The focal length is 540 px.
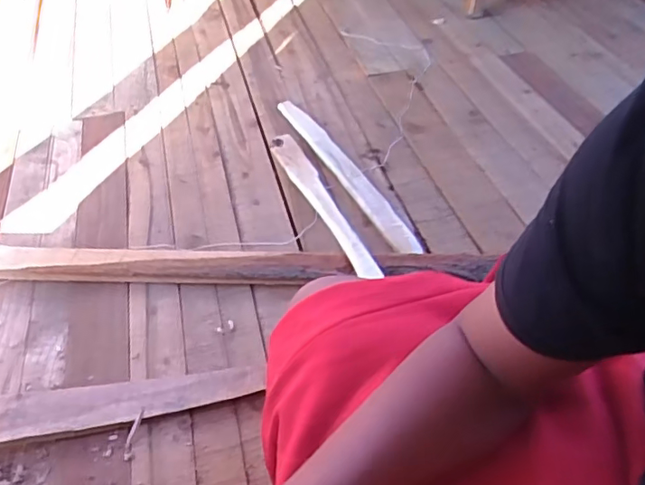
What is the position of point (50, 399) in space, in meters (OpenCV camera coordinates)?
(-0.324, 0.186, 0.645)

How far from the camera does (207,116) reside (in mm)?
1106

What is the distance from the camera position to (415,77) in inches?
48.96

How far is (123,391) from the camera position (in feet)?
2.165

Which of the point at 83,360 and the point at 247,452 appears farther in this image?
the point at 83,360

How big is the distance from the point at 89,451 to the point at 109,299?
225 millimetres

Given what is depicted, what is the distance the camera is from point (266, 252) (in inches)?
32.09

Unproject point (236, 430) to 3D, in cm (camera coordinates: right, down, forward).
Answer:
(-10.1, 22.0, 63.9)

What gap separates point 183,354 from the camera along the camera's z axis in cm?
71.5

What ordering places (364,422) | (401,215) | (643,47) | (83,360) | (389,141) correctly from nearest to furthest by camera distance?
(364,422), (83,360), (401,215), (389,141), (643,47)

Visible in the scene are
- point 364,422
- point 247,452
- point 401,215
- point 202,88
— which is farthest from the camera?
point 202,88

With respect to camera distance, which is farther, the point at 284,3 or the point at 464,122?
the point at 284,3

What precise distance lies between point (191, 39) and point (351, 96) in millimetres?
465

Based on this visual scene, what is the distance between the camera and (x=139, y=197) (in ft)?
3.038

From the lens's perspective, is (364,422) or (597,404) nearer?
(364,422)

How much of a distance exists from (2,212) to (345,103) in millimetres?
685

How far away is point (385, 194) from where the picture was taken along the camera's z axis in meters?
0.943

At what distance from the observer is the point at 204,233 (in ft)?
2.871

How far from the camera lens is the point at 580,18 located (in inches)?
58.05

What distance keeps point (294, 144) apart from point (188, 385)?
0.517 m

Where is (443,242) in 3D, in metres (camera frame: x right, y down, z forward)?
(0.192, 0.001, 0.865)

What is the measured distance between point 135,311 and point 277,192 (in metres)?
0.328

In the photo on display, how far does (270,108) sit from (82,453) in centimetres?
74.8
